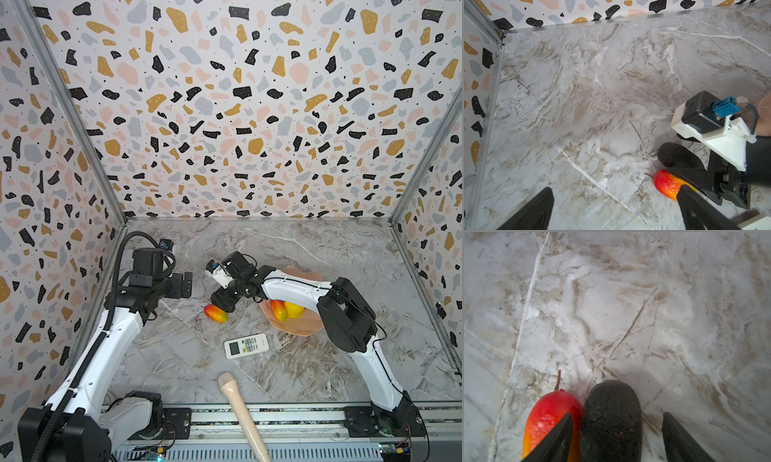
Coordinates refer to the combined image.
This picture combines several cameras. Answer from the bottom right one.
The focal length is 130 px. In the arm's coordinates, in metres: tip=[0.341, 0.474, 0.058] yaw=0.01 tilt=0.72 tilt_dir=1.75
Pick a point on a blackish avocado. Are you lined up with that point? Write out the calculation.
Blackish avocado: at (611, 417)
Going straight down, the gripper lands at: (616, 419)
Error right in the image ≈ -0.001 m
Error up in the image ≈ 0.004 m
Image right, in the arm's axes = (cos(yaw), sin(yaw)) = (cos(0.01), sin(0.01)) = (1.000, 0.010)
Image up, in the arm's axes = (-sin(yaw), cos(yaw)) = (-0.010, 1.000)
Move = error right × image right + error up × image up = -0.001 × (1.000, 0.010) + 0.004 × (-0.010, 1.000) = (-0.001, 0.004) m
Target = tip + move = (0.341, 0.474) + (-0.001, 0.004) = (0.340, 0.478) m
Length of the move = √((-0.001)² + 0.004²) = 0.004 m
Lined up (within 0.02 m)? 0.004 < 0.02, so yes
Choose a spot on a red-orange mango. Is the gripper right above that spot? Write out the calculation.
Red-orange mango: at (547, 415)
Going straight down, the gripper lands at: (616, 419)
Error right in the image ≈ -0.051 m
Error up in the image ≈ 0.002 m
Image right, in the arm's axes = (cos(yaw), sin(yaw)) = (cos(0.01), sin(0.01)) = (1.000, 0.010)
Image up, in the arm's axes = (-sin(yaw), cos(yaw)) = (-0.010, 1.000)
Move = error right × image right + error up × image up = -0.051 × (1.000, 0.010) + 0.002 × (-0.010, 1.000) = (-0.051, 0.001) m
Target = tip + move = (0.341, 0.474) + (-0.051, 0.001) = (0.290, 0.475) m
Length of the move = √((-0.051)² + 0.001²) = 0.051 m
Lined up (within 0.02 m)? 0.051 ≥ 0.02, so no
